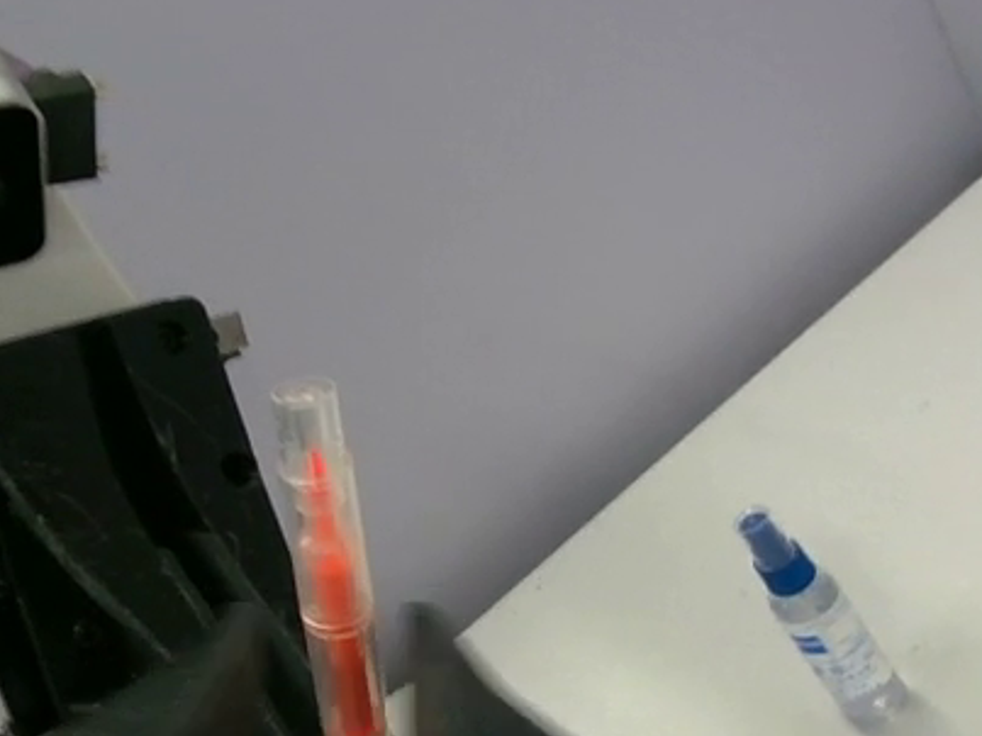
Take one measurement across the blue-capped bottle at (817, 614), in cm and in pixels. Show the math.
True span ~ 2.9 cm
Opposite edges: (790, 633), (844, 596)
Span in the image = sqrt((844 - 790)**2 + (633 - 596)**2) = 65 px
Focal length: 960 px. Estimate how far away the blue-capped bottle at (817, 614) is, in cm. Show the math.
Distance from the camera = focal length * true span / span in the image = 960 * 2.9 / 65 = 42.8 cm
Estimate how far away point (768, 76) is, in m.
0.724
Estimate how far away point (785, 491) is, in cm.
61.8
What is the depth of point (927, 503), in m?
0.535
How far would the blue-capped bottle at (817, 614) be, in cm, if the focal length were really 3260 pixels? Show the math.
Distance from the camera = focal length * true span / span in the image = 3260 * 2.9 / 65 = 145.4 cm
